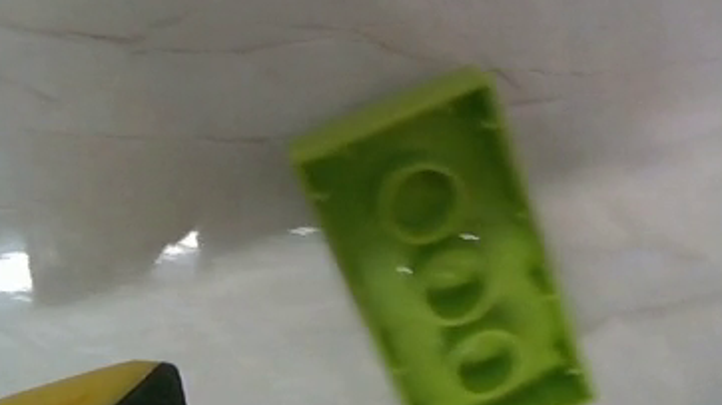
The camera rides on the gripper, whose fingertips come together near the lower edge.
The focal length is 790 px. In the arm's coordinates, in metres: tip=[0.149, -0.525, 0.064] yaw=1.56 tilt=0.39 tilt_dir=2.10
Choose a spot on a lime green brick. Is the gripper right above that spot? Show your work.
Lime green brick: pixel (413, 182)
Spot straight below the gripper: (391, 286)
Offset right in the image ≈ 0.004 m
Offset up in the image ≈ 0.016 m
Image right, in the arm's axes = (cos(yaw), sin(yaw)) = (cos(1.56), sin(1.56)) = (0.011, 1.000)
Image up, in the arm's axes = (-sin(yaw), cos(yaw)) = (-1.000, 0.011)
Move = offset right × image right + offset up × image up = 0.004 × (0.011, 1.000) + 0.016 × (-1.000, 0.011) = (-0.016, 0.004) m
New position = tip + move = (0.149, -0.525) + (-0.016, 0.004) = (0.133, -0.521) m
Distance to move = √((-0.016)² + 0.004²) = 0.016 m
Lined up (within 0.02 m)? 0.016 < 0.02, so yes
